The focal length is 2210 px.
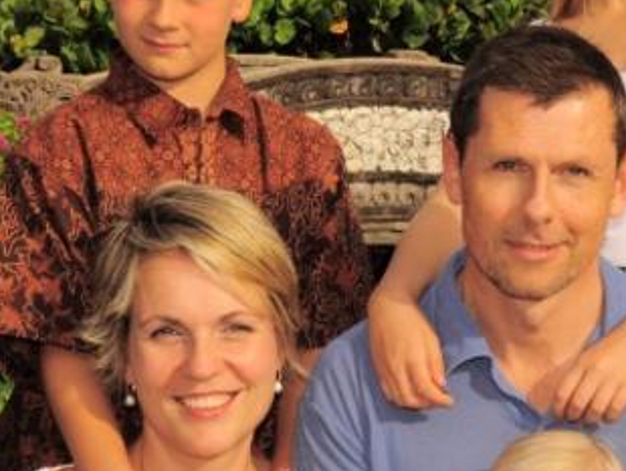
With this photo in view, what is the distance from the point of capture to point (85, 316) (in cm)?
386

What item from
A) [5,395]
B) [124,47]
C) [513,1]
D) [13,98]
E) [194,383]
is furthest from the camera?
[513,1]

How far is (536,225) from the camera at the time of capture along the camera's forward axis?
3195 millimetres

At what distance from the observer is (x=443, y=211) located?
156 inches

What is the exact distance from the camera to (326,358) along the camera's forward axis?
135 inches

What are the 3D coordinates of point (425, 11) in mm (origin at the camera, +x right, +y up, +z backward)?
(679, 1358, -13387)

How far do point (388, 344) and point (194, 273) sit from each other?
31 cm

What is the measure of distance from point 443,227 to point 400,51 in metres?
8.89

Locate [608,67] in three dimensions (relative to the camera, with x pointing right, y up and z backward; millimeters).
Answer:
(446, 253, -3324)

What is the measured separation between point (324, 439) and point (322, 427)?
0.07ft

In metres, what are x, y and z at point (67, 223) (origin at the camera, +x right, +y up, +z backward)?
(-0.44, 0.02, -3.93)

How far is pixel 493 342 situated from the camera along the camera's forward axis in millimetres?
3406

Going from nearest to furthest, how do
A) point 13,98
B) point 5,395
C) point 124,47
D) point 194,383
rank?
point 194,383 < point 124,47 < point 5,395 < point 13,98

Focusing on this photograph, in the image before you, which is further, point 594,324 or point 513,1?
point 513,1

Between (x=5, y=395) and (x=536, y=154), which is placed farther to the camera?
(x=5, y=395)

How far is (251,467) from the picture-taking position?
11.4 feet

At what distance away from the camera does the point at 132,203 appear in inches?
134

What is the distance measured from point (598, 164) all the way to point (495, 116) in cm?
17

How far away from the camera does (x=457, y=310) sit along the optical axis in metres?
3.45

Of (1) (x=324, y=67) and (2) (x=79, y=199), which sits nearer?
(2) (x=79, y=199)

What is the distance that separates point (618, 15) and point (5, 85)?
7.52 meters

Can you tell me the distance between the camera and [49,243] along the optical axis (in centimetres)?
395

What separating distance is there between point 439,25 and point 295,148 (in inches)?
383
